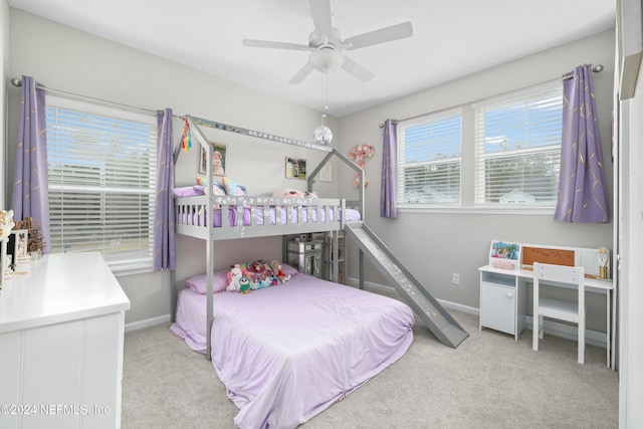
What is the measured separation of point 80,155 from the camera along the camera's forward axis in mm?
2518

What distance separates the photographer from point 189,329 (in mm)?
2646

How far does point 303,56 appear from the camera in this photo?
9.45 feet

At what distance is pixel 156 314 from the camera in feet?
9.59

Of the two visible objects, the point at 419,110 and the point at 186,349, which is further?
the point at 419,110

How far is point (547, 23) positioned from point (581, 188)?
4.61 feet

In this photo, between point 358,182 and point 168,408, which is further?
point 358,182

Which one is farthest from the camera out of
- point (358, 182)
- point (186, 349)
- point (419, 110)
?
point (358, 182)

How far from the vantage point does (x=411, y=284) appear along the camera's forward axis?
3016 mm

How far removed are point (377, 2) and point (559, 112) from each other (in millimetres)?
2042

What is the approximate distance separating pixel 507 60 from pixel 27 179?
14.5ft

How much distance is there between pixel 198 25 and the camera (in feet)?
7.79

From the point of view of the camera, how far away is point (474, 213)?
3.25 m

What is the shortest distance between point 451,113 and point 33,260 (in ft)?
12.8

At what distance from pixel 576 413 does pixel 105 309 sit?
2484 mm

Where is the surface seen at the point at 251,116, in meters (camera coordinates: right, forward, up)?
(-0.89, 3.65, 1.26)

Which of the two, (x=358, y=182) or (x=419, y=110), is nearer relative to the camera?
(x=419, y=110)

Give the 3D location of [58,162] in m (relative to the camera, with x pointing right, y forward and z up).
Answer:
(-2.23, 2.42, 0.44)

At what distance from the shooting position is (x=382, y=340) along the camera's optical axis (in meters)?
2.23

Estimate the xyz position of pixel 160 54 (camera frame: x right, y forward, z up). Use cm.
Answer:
(-161, 285, 159)

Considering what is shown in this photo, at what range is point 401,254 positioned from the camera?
390 centimetres

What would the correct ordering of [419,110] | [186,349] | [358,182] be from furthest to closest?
[358,182] → [419,110] → [186,349]

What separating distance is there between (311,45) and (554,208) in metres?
2.64
